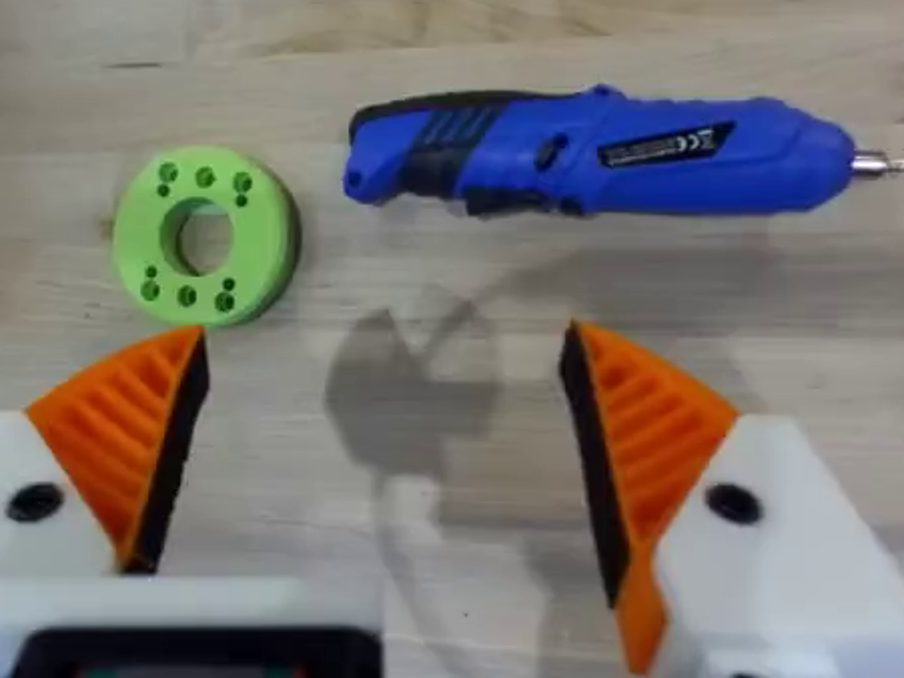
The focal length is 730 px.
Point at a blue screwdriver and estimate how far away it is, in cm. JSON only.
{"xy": [590, 153], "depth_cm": 27.8}
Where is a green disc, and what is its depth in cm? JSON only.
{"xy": [199, 177], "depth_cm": 35.4}
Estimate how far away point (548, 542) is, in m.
0.334
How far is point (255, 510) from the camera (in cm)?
36.2
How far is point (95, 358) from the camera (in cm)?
37.9
